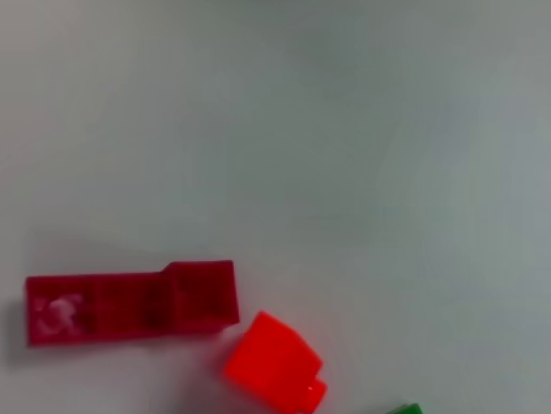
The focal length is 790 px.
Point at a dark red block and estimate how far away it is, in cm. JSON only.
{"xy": [131, 304], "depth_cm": 18.8}
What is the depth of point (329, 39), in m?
0.214
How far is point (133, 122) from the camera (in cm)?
20.5
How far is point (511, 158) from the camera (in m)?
0.212
